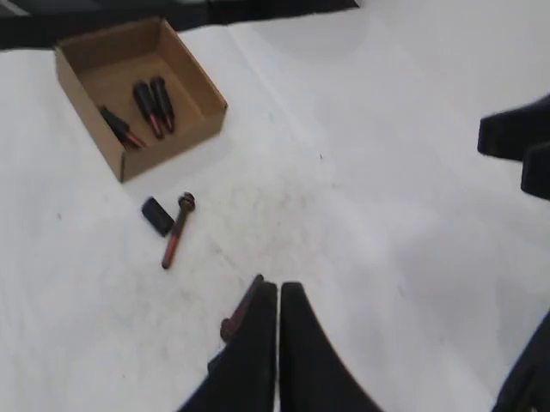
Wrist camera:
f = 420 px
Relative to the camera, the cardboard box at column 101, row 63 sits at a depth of 46.1cm.
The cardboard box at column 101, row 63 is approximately 13.0cm in width.
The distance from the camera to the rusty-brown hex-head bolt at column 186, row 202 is 40.3cm.
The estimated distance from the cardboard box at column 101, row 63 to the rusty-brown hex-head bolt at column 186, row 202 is 18.9cm.
